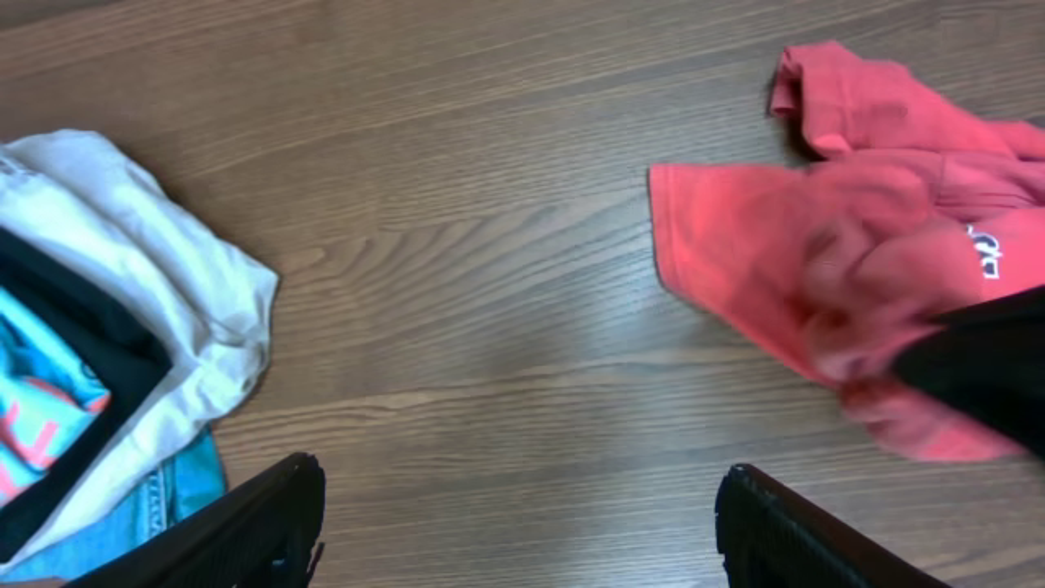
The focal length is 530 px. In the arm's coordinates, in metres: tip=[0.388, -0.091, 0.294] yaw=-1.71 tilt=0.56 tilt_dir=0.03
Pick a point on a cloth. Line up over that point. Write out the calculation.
Cloth: at (85, 204)
Spot straight below the gripper: (565, 381)
Offset right in the picture ≈ -0.320 m
Offset up in the picture ≈ 0.118 m
Picture right, in the arm's axes = (cos(yaw), sin(yaw)) = (cos(-1.71), sin(-1.71)) = (-0.139, -0.990)
Picture up, in the arm's axes = (-sin(yaw), cos(yaw)) = (0.990, -0.139)
Move = offset right * picture right + offset up * picture up = -0.320 * (-0.139, -0.990) + 0.118 * (0.990, -0.139) = (0.161, 0.300) m
Target = tip + move = (0.388, -0.091) + (0.161, 0.300) = (0.549, 0.209) m
Length of the move = sqrt(0.161^2 + 0.300^2) = 0.340 m
Lined up already (within 0.02 m)? 0.340 >= 0.02, so no
